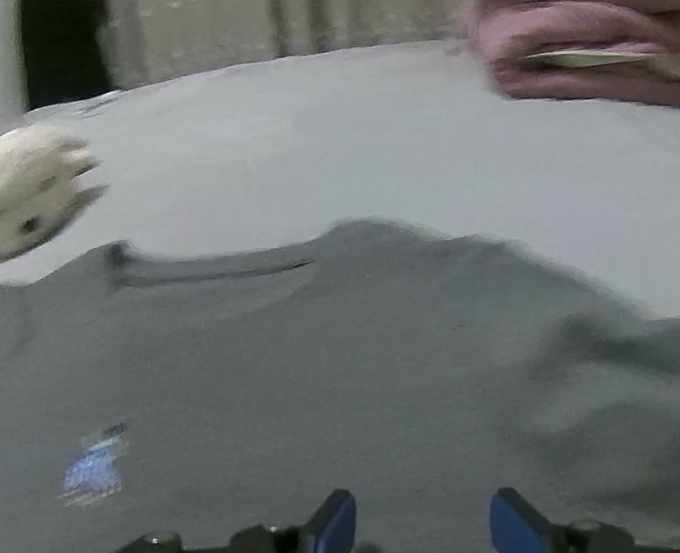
> Which has the larger distance to the camera, the surface at column 616, row 309 or the surface at column 679, row 530?
surface at column 616, row 309
> The surface at column 616, row 309 is how far from the surface at column 642, row 506, in centimetres? Just the number.
11.4
> dist the surface at column 679, row 530 to the surface at column 30, row 354, in centimetres? Just the number.
36.1
